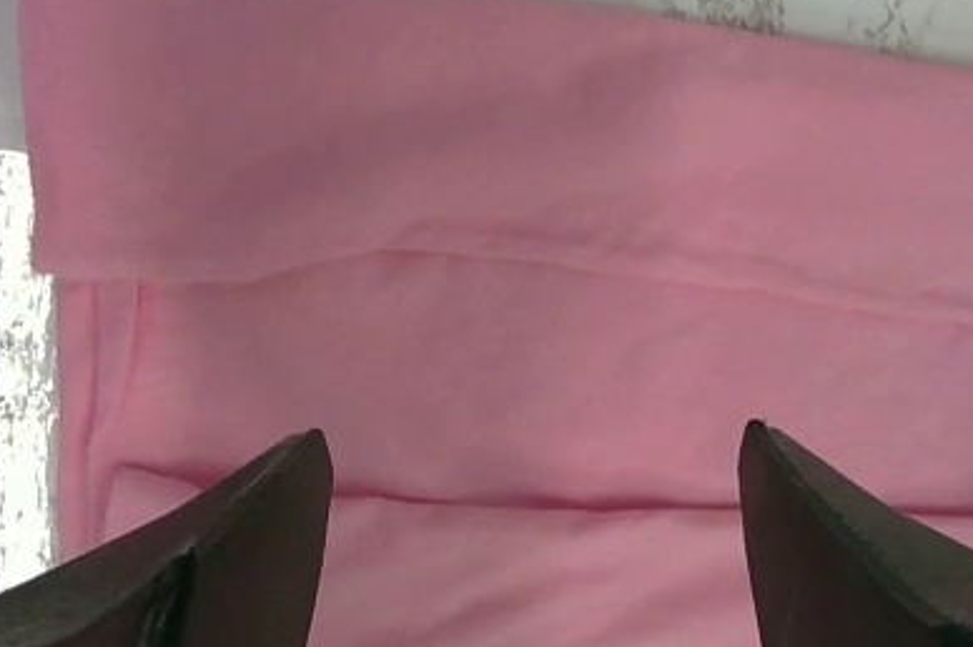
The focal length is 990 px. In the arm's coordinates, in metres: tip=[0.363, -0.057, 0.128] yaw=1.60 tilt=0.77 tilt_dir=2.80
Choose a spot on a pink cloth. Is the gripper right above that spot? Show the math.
Pink cloth: at (517, 244)
Spot straight below the gripper: (386, 328)
Gap right in the picture ≈ 0.036 m
Gap up in the picture ≈ 0.021 m
Picture right, in the arm's axes = (cos(yaw), sin(yaw)) = (cos(1.60), sin(1.60)) = (-0.029, 1.000)
Picture up, in the arm's axes = (-sin(yaw), cos(yaw)) = (-1.000, -0.029)
Move = gap right * picture right + gap up * picture up = 0.036 * (-0.029, 1.000) + 0.021 * (-1.000, -0.029) = (-0.022, 0.035) m
Target = tip + move = (0.363, -0.057) + (-0.022, 0.035) = (0.341, -0.022) m
Length of the move = sqrt((-0.022)^2 + 0.035^2) = 0.041 m
Lined up (within 0.02 m)? 0.041 >= 0.02, so no
